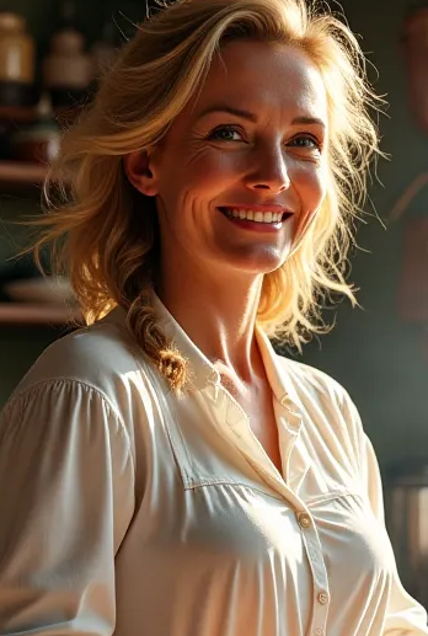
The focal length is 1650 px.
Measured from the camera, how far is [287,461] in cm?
182

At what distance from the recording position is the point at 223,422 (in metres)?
1.76

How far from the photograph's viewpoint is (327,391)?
6.58ft

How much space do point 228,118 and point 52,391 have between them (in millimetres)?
373

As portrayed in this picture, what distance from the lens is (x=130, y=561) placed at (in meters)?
1.63

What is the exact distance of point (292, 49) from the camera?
1.85 metres

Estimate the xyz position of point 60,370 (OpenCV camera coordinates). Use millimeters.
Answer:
(-153, 53, 1656)

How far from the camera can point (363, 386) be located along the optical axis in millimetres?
3880

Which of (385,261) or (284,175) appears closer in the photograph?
(284,175)

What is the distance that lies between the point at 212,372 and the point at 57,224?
321mm

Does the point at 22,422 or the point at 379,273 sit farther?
the point at 379,273

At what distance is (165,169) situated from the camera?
6.08 feet

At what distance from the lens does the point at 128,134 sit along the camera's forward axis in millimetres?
1850

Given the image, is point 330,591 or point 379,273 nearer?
point 330,591

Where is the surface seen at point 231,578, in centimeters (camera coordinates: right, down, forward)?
(2, 26, 165)

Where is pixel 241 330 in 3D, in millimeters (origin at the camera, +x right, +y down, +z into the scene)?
(32, 14, 1908)

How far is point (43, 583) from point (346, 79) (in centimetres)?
81

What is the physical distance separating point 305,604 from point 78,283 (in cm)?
49

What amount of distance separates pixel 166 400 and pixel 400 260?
6.93 ft

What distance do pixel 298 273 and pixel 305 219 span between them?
22 cm

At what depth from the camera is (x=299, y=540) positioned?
174 centimetres
